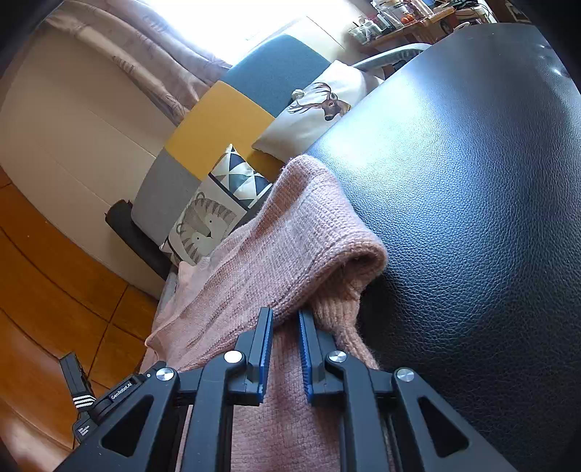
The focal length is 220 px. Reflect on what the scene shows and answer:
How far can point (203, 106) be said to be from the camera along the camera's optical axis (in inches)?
28.42

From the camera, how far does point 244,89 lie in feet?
2.313

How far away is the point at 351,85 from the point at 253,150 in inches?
17.21

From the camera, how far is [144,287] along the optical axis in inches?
49.95

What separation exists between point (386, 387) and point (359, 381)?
1.2cm

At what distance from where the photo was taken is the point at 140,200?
849 mm

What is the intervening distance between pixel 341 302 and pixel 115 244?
145.9cm

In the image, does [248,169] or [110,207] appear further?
[110,207]

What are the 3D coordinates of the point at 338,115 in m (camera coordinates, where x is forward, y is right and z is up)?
(0.603, 0.163, 0.437)

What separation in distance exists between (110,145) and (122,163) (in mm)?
141

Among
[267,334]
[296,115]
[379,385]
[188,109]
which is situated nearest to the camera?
[379,385]

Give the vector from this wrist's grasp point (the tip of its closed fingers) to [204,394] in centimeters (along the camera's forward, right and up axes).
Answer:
(-7.3, -2.7, -0.8)

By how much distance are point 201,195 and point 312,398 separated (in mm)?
797

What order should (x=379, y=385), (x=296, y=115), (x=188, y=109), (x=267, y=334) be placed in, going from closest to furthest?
(x=379, y=385), (x=267, y=334), (x=296, y=115), (x=188, y=109)

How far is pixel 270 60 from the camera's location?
0.669m

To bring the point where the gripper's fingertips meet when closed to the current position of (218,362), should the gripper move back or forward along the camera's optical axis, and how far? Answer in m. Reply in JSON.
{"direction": "back", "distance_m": 0.057}

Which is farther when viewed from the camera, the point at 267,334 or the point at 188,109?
the point at 188,109

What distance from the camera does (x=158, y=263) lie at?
39.21 inches

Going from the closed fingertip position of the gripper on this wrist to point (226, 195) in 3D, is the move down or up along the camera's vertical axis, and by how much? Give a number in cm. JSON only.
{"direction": "up", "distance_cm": 23.2}

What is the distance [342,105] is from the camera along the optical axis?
597mm

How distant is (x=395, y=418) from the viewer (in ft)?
0.174

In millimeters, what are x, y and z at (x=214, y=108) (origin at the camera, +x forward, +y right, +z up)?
(725, -291, 575)

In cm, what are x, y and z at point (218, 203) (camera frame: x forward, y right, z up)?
(73.9, -23.9, 17.2)

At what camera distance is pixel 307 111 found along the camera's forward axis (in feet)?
2.053

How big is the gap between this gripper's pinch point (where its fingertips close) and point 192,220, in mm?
748

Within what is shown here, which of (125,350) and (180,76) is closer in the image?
(180,76)

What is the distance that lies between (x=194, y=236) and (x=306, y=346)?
780 millimetres
